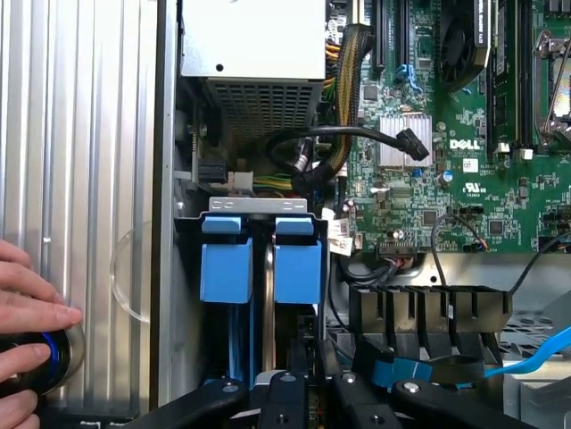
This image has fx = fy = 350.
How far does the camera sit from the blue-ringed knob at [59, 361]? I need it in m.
0.288 m.
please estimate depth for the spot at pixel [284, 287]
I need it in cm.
15.9 cm.
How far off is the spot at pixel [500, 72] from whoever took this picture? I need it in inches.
11.4 in.
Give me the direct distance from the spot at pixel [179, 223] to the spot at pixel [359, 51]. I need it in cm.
15.8 cm.
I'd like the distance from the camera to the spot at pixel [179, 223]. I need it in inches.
6.1 in.
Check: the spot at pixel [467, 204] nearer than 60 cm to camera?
Yep.
